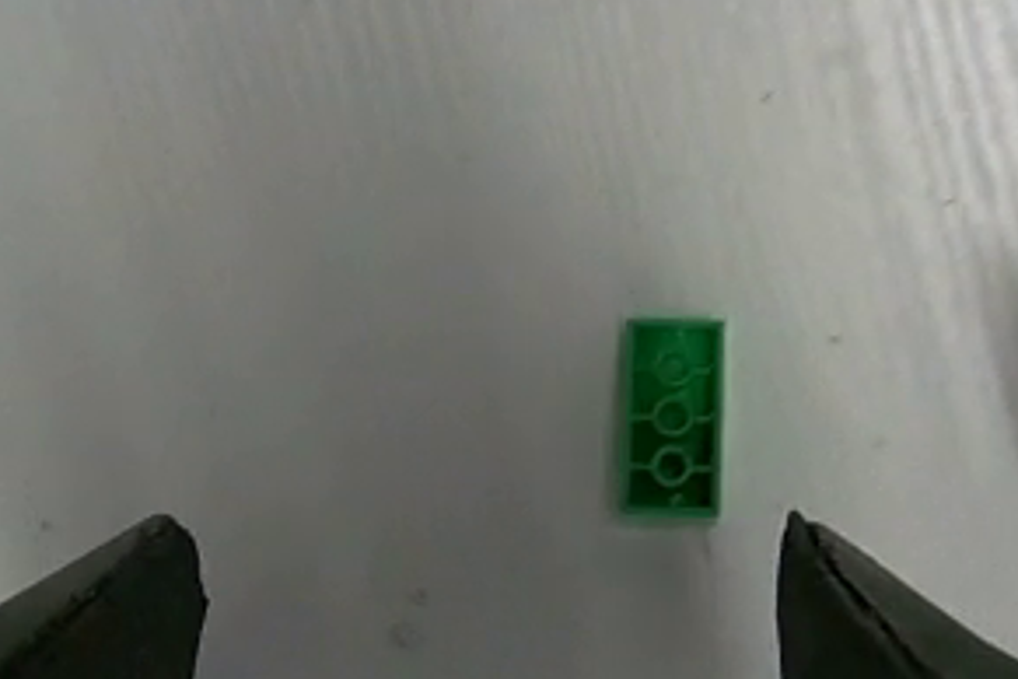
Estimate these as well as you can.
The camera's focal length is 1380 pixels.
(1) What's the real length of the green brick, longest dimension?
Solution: 0.033 meters
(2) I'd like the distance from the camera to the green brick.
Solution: 0.226 meters
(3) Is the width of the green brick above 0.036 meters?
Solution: No
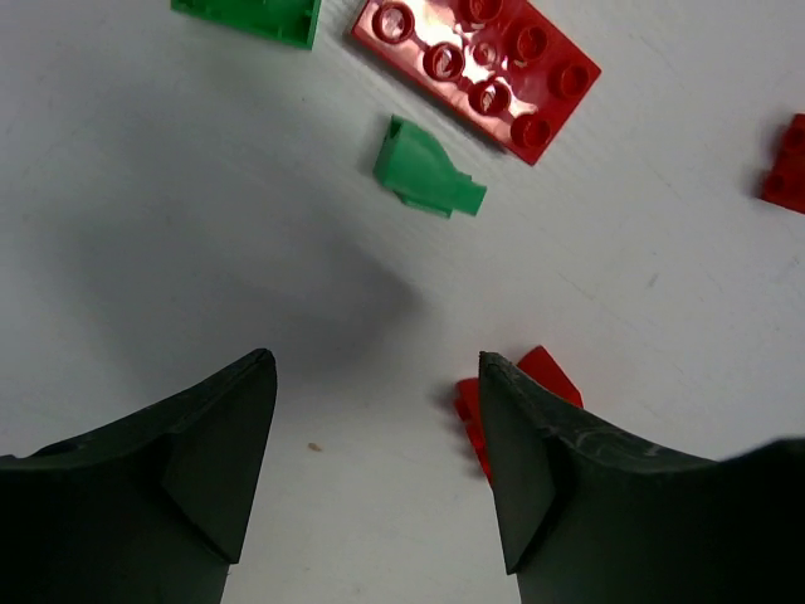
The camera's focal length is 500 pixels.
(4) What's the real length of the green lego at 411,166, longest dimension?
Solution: 0.036 meters
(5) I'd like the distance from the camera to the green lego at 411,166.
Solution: 0.143 meters
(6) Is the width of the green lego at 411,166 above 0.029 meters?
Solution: No
